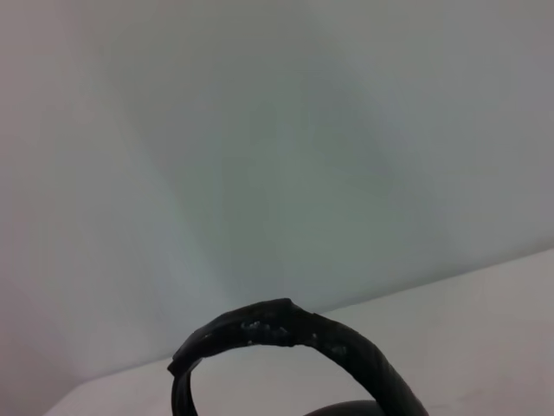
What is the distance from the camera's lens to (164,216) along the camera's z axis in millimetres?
653

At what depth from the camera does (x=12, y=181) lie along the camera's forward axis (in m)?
0.744

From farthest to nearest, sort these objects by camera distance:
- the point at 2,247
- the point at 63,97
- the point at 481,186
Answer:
the point at 2,247 → the point at 63,97 → the point at 481,186

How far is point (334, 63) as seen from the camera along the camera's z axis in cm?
47.9

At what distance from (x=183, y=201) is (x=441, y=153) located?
307 mm

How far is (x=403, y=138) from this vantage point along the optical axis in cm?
48.5

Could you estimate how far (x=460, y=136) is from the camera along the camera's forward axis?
1.521 feet

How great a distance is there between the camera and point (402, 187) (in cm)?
50.6

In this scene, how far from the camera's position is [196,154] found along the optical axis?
0.589 meters

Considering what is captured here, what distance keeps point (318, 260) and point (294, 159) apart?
12.1cm

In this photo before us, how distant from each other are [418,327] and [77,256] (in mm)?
513

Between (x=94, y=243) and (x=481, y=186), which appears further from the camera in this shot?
(x=94, y=243)

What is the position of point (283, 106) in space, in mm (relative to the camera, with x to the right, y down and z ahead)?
(1, -102, 518)

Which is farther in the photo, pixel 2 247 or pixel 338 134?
pixel 2 247

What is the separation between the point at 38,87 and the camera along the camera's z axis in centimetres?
64.1

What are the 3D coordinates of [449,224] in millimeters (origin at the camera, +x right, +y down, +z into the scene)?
(159, 14, 503)

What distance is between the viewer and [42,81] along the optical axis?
0.633 m

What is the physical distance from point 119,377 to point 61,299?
15.2 cm

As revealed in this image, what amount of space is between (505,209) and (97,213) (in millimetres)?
501

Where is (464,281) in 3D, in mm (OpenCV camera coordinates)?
(171, 68, 498)

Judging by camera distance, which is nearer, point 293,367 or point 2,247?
point 293,367

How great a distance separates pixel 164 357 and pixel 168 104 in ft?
1.318

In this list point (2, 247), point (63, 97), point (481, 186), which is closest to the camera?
point (481, 186)
